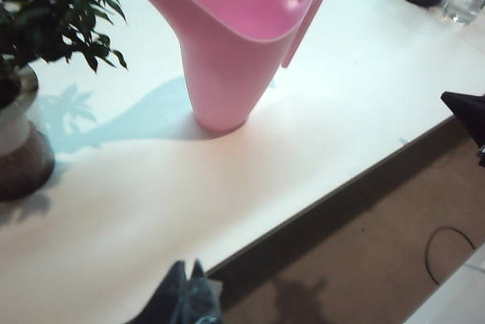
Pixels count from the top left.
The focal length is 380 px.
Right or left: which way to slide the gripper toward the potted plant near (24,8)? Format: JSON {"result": "left"}
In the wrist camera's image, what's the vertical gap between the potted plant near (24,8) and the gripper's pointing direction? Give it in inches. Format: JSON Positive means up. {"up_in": 1.0}
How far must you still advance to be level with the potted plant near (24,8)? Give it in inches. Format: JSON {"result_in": 7.3}
